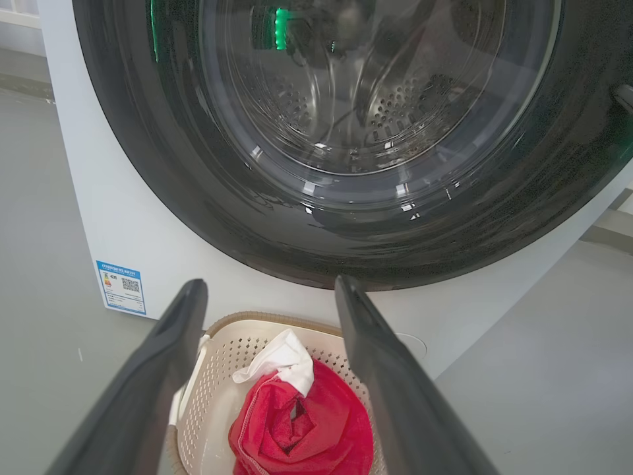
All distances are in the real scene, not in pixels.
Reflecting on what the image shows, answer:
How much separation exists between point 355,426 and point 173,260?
1.075 feet

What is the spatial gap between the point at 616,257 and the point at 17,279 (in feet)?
5.612

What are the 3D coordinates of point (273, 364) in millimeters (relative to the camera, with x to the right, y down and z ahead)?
(-55, 167, 410)

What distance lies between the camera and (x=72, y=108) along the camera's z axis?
30.8 centimetres

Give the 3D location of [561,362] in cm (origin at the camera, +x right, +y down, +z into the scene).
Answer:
(57.9, 29.6, 77.9)

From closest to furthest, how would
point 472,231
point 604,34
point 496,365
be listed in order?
point 604,34 → point 472,231 → point 496,365

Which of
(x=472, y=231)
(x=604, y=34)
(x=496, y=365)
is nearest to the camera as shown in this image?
(x=604, y=34)

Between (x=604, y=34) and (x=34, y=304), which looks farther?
(x=34, y=304)

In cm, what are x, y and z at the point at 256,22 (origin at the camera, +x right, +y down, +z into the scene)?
(-5.2, -18.5, 27.5)

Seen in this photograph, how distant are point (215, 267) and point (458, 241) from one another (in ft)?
0.987

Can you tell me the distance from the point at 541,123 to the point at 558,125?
0.049 ft

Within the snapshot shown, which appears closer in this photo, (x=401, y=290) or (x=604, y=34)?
(x=604, y=34)

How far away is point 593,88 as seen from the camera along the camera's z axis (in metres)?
0.293

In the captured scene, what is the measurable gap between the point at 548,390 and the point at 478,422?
0.238 m

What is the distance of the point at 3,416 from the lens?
1.099 feet

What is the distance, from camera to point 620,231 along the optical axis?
4.086ft

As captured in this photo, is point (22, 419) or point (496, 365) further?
point (496, 365)

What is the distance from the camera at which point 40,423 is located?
1.136 feet

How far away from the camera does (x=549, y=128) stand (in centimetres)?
32.0

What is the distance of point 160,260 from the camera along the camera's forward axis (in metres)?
0.427

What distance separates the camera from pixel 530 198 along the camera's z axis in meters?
0.347

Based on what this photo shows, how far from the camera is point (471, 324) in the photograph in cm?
45.5

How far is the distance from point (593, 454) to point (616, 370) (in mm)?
322
